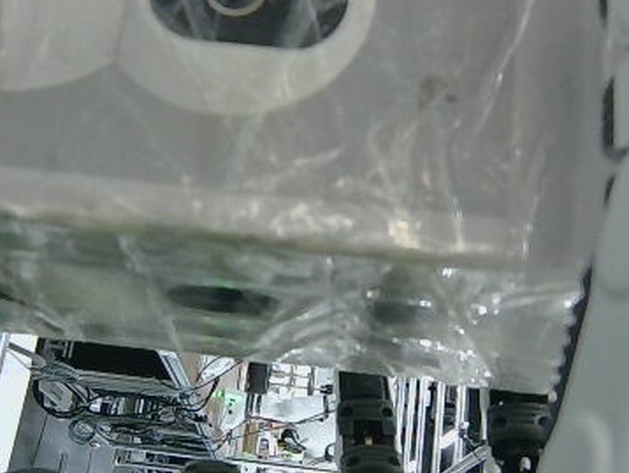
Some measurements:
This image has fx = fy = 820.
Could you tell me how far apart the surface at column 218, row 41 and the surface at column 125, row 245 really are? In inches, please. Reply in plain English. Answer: About 2.0 inches, straight-line.
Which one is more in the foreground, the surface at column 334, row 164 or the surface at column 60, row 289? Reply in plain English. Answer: Closer: the surface at column 334, row 164
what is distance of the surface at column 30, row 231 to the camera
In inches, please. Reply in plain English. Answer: Around 6.2 inches.
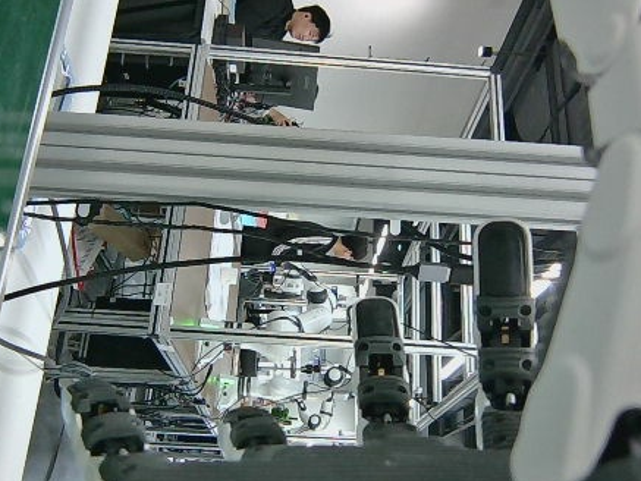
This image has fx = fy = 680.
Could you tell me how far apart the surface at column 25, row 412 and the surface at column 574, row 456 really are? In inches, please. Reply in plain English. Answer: About 42.6 inches, straight-line.
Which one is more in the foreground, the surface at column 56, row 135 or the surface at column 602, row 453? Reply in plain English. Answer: Closer: the surface at column 602, row 453
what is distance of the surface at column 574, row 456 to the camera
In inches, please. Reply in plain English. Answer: Around 4.4 inches.
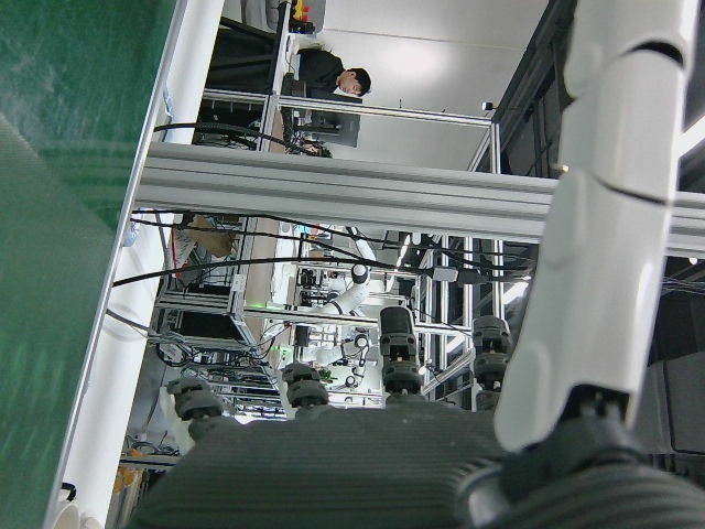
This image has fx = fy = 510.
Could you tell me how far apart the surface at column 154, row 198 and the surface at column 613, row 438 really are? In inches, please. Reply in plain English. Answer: About 18.9 inches, straight-line.
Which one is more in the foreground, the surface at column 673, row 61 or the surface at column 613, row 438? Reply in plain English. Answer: Closer: the surface at column 613, row 438
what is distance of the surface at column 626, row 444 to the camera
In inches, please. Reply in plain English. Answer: Around 6.1 inches.
